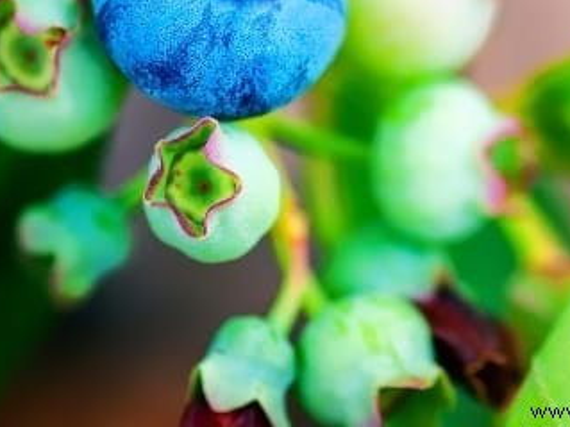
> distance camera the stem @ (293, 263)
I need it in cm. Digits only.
13.6
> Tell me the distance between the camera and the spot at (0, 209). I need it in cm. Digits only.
15.6
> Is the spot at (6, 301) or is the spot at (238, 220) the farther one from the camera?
spot at (6, 301)
